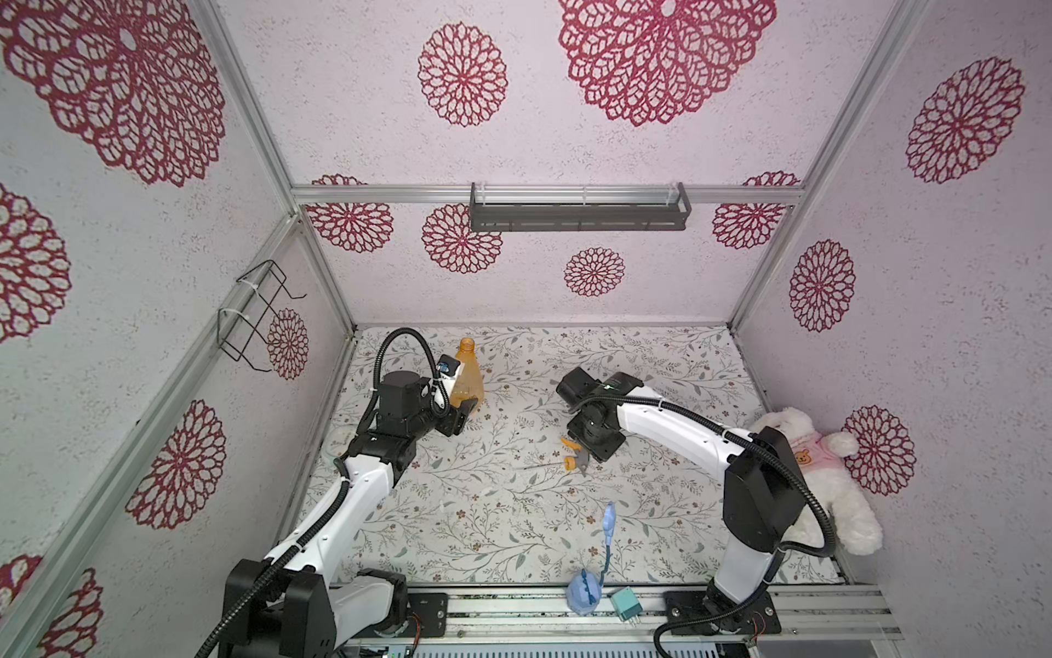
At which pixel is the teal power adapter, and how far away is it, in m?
(629, 608), 0.743 m
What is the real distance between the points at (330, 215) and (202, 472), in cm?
63.1
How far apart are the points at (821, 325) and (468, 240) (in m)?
0.872
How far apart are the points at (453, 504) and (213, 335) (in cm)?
55.6
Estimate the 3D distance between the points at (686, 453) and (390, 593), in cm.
50.2
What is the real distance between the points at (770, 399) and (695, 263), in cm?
42.9
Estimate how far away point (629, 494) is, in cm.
91.0
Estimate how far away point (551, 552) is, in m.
0.832
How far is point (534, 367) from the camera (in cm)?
114.5
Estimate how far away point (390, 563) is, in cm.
81.7
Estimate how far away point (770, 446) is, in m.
0.483
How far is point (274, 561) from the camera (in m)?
0.425
